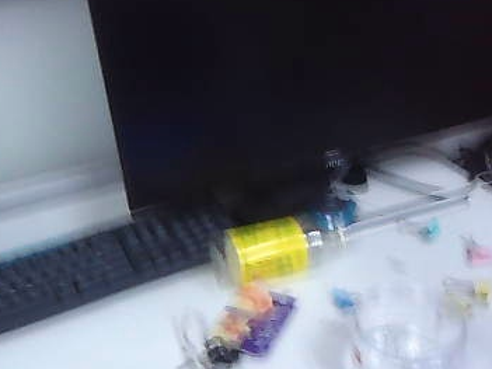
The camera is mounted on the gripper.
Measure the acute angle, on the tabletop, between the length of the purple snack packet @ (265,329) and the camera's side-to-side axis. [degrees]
~65°

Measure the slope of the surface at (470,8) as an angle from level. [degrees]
~88°

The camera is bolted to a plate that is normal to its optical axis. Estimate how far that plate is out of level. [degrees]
~60°

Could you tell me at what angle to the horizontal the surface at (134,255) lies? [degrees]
~1°

